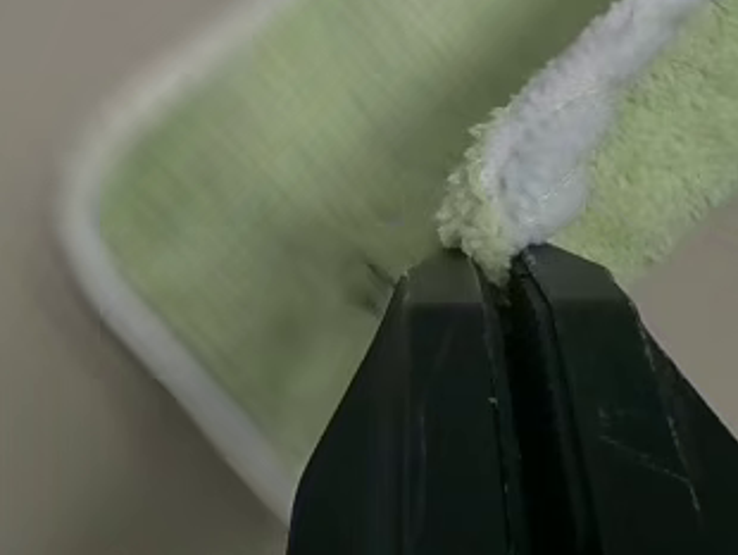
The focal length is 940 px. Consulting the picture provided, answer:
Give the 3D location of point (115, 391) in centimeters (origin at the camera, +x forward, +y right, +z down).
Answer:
(21.9, -5.7, 2.6)

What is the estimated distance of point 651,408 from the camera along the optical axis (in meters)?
0.069

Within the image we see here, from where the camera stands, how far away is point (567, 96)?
0.322 ft

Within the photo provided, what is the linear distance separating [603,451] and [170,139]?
0.640 ft

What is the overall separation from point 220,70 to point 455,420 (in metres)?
0.196

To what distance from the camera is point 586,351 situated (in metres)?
0.073

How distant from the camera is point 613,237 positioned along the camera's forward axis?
10.9cm

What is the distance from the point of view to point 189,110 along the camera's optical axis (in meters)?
0.244

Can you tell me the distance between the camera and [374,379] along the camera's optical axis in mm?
73

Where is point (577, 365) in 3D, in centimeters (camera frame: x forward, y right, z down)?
(7.2, 1.6, 0.7)

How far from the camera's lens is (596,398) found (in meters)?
0.069

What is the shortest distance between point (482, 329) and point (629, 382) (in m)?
0.012

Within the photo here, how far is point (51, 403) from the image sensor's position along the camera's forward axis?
0.728 feet

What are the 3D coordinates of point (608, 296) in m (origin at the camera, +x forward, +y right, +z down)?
(0.079, 0.020, 0.002)

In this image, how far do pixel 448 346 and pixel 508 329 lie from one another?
0.014 m

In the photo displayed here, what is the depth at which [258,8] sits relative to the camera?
0.252 meters
